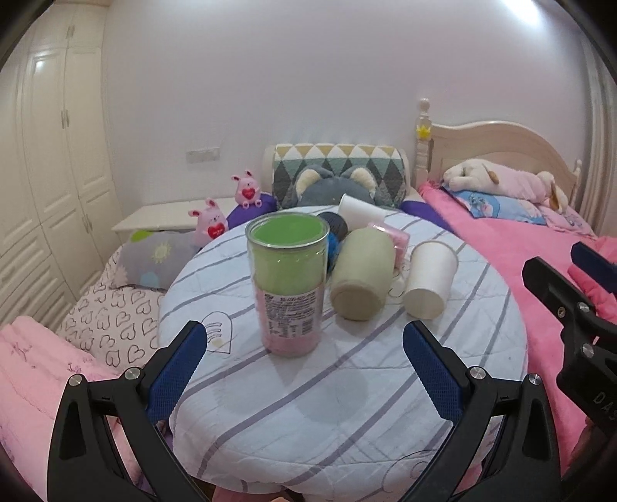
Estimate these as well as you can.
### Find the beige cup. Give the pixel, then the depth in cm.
(363, 278), 24.0 cm

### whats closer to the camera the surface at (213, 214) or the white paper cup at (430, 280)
The closer one is the white paper cup at (430, 280).

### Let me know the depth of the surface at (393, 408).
About 16.6 cm from the camera.

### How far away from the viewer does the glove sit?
This photo doesn't show any glove.

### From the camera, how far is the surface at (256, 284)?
19.1 cm or so.

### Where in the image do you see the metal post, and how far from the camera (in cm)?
I'd need a view that shows the metal post, and this one doesn't.

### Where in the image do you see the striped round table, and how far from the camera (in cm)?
(347, 406), 17.4 cm

